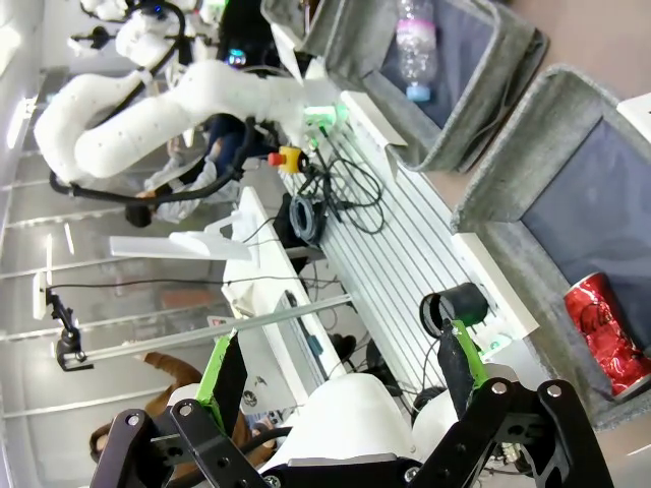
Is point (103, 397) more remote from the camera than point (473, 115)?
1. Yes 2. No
1
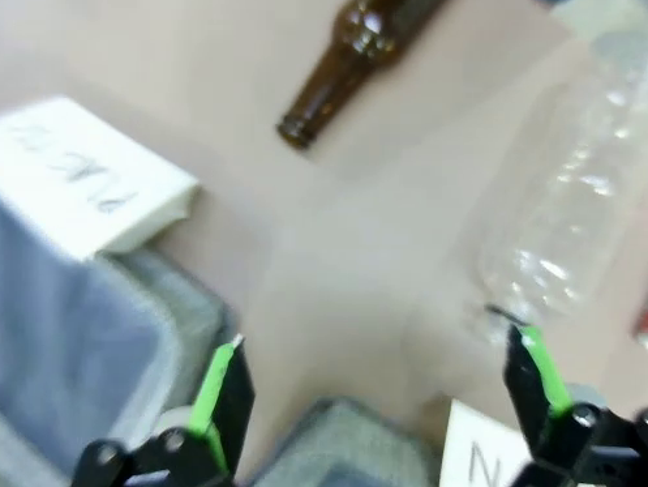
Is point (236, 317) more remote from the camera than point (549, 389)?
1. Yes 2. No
1
